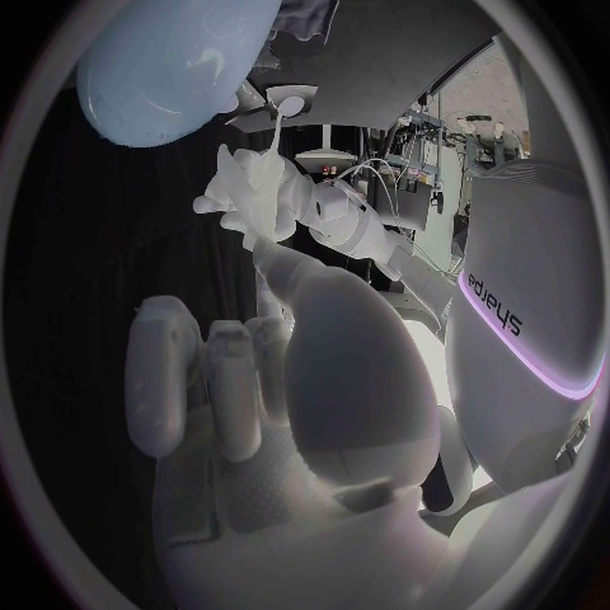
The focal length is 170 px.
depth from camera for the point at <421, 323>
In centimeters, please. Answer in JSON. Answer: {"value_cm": 248.6}
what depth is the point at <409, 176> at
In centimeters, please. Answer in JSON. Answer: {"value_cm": 112.3}
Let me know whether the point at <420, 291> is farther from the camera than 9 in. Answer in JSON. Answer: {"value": true}
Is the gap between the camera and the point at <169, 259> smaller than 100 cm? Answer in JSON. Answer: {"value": true}
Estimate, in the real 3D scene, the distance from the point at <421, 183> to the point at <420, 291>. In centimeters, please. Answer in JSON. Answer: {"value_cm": 128.2}
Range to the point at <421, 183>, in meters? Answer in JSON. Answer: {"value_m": 1.115}
